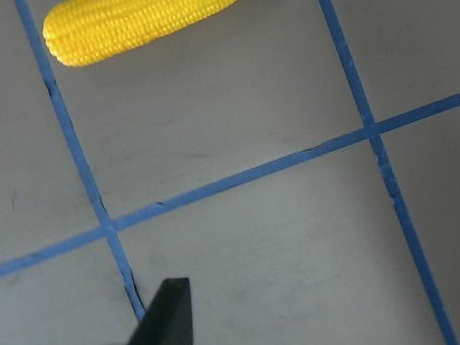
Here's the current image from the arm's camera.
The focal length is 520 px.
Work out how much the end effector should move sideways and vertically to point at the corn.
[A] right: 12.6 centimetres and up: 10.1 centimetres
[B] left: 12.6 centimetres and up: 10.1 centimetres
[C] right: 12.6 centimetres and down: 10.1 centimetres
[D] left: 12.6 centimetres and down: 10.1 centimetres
[B]

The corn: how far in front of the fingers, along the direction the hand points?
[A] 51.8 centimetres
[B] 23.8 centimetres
[B]

